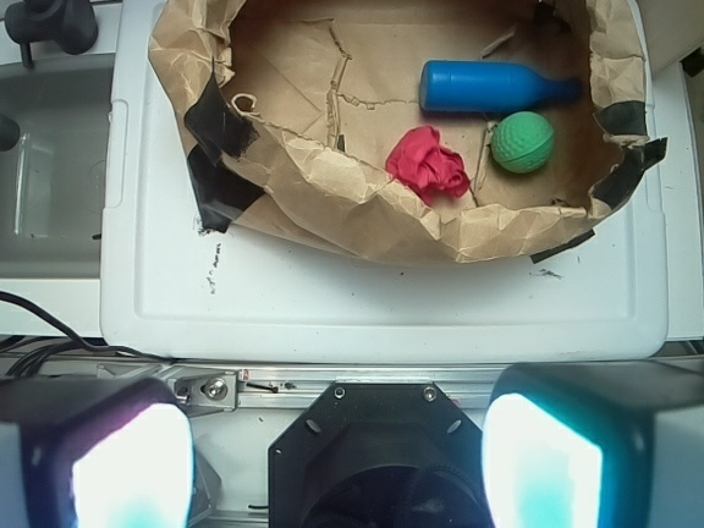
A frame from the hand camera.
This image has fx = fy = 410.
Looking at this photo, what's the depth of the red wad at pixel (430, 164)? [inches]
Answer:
10.3 inches
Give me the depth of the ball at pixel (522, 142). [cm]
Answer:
26.1 centimeters
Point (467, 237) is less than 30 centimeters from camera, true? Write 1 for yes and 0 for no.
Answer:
1
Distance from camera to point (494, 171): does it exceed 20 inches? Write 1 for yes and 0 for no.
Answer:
0
